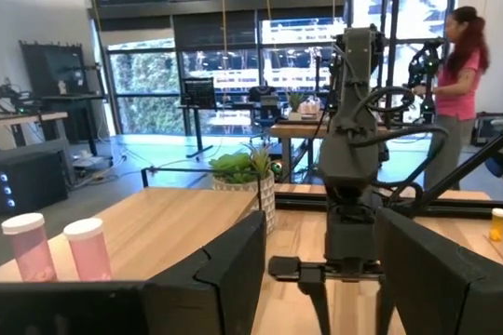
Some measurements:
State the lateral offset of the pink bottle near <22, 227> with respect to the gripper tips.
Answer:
Left 23.3 cm
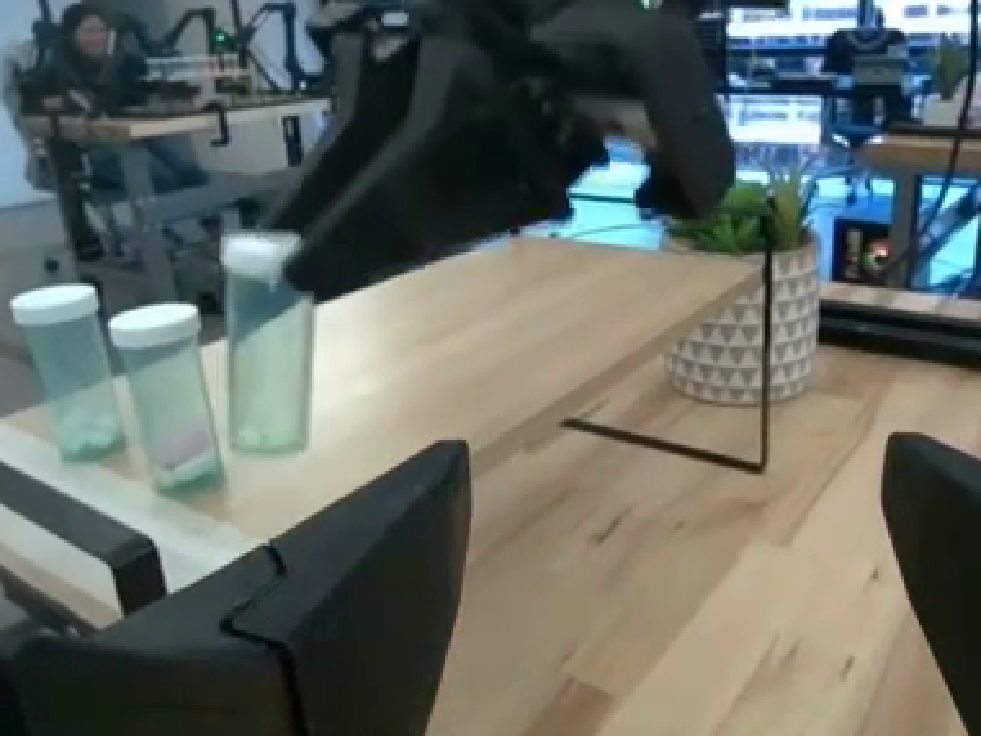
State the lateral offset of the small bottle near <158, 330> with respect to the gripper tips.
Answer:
Left 15.3 cm
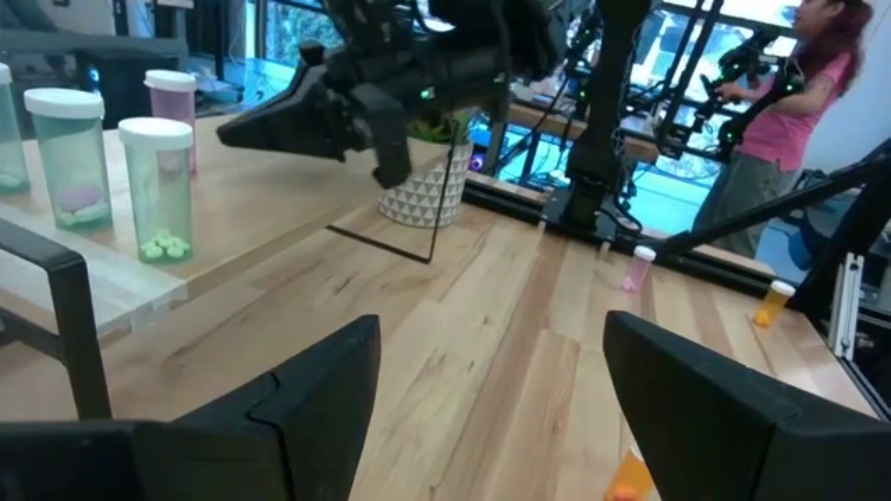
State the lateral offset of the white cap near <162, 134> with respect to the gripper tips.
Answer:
Left 13.0 cm
